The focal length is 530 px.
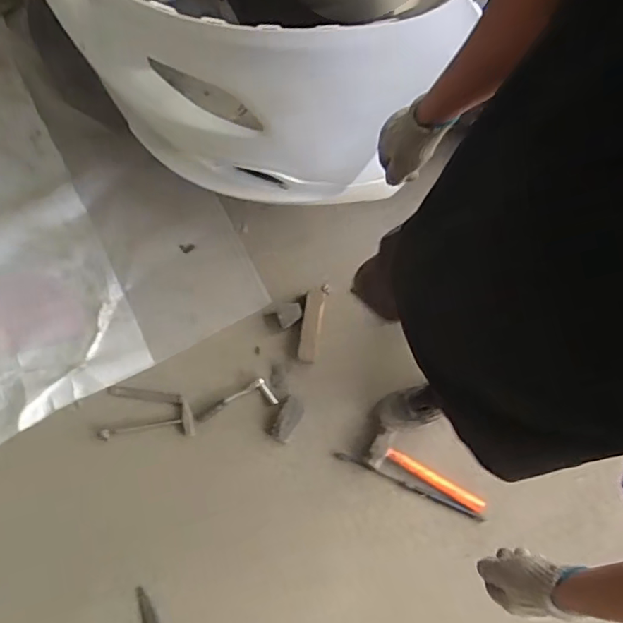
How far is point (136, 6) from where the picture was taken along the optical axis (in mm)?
834

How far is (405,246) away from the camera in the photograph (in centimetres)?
62.0

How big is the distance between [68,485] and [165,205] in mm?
815

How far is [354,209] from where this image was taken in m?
1.51

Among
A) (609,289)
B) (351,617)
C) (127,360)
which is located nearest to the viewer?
(609,289)

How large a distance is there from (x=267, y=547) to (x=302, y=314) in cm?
60.8

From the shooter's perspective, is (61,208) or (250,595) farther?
(61,208)

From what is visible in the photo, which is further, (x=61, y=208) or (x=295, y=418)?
(x=61, y=208)

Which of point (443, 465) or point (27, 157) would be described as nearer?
point (443, 465)

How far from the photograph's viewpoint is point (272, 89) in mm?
878

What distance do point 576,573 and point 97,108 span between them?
1.66m

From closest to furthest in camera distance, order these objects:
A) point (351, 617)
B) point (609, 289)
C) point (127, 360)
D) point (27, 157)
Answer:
point (609, 289)
point (351, 617)
point (127, 360)
point (27, 157)

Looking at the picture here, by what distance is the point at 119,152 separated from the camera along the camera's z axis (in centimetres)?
160.5

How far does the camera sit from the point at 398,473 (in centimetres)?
133.7

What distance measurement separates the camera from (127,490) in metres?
1.39

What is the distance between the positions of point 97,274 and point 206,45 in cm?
83.9

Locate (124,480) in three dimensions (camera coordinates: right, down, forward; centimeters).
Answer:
(-48.9, 44.3, 138.5)

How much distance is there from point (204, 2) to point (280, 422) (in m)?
1.14

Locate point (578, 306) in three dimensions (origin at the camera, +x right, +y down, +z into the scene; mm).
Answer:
(271, -5, 539)

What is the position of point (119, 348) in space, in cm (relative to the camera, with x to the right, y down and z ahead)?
(-52.4, 10.0, 145.0)

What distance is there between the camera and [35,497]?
1415 millimetres

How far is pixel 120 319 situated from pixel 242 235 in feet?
1.41

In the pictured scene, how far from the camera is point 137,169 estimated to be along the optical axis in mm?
1599
